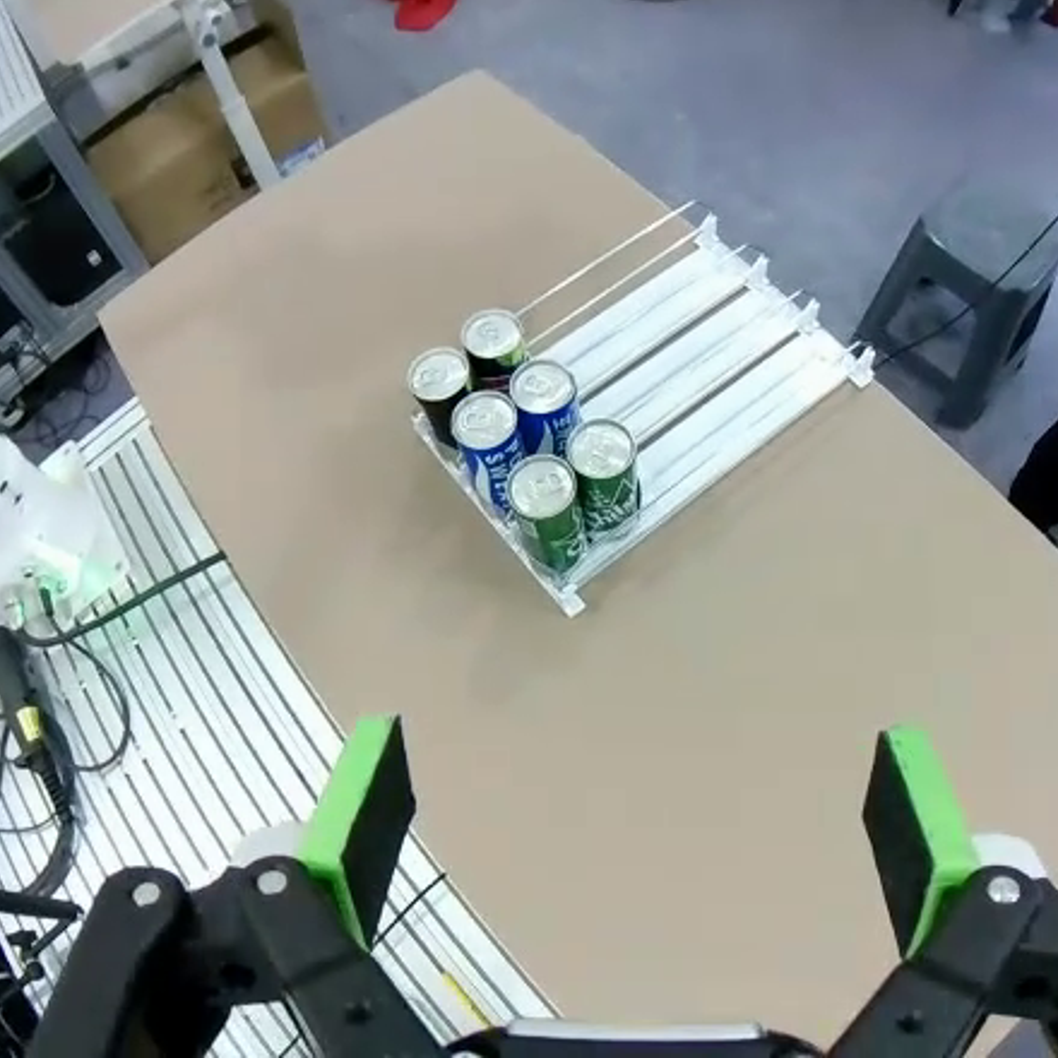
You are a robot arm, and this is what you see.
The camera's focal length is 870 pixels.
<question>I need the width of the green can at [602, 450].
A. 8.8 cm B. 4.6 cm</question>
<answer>B</answer>
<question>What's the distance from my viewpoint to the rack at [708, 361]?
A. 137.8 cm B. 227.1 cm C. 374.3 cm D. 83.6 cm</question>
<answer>D</answer>
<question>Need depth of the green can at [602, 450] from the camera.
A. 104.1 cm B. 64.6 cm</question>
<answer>B</answer>
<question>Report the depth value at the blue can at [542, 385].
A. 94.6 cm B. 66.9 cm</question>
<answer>B</answer>
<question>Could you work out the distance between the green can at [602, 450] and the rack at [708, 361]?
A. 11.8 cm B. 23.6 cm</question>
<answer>B</answer>
